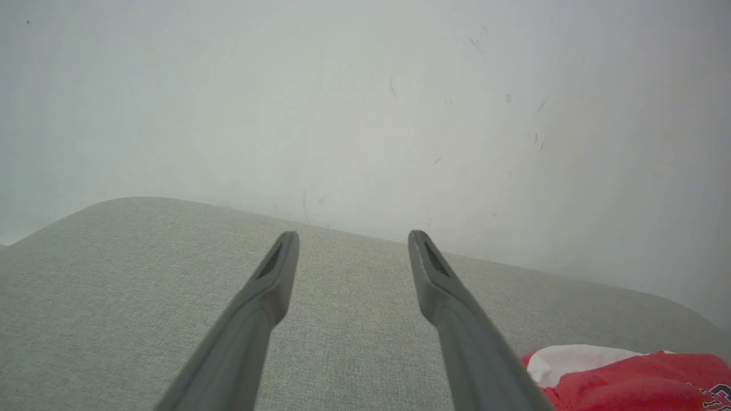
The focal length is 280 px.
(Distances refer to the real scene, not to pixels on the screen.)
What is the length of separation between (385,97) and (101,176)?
23.39 inches

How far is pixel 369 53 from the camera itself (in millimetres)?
462

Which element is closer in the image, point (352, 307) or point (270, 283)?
point (270, 283)

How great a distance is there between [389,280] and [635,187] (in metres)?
0.569

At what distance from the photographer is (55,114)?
502 millimetres

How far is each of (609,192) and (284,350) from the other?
2.177ft

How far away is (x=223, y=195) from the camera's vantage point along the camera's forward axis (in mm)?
577

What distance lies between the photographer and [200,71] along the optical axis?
477 millimetres

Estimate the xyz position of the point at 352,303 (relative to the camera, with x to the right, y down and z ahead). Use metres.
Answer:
(-0.011, 0.109, 0.289)

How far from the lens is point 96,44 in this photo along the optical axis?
1.494 feet

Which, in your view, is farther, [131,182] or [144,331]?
[131,182]

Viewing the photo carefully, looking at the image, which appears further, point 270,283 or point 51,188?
point 51,188

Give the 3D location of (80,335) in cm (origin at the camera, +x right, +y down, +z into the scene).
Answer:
(-21.5, 10.5, 20.3)

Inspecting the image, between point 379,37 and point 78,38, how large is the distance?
0.512 m

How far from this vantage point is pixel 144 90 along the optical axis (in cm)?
49.0

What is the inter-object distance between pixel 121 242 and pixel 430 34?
0.513 meters

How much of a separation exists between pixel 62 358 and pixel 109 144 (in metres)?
0.497

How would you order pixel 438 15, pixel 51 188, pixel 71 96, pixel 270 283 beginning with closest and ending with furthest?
pixel 270 283 → pixel 438 15 → pixel 71 96 → pixel 51 188

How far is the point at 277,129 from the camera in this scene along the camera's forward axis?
20.44 inches

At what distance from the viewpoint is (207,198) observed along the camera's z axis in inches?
22.78

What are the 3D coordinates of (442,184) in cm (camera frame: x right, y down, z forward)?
(15.8, -2.6, 55.7)

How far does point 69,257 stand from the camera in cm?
27.5

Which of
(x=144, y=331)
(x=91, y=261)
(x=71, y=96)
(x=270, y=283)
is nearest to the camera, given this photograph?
(x=270, y=283)
